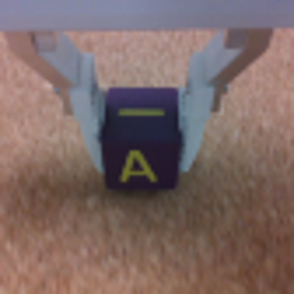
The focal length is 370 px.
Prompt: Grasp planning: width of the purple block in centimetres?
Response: around 3.4 centimeters

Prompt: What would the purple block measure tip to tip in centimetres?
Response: around 4.8 centimeters

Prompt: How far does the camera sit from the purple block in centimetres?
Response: around 16.1 centimeters

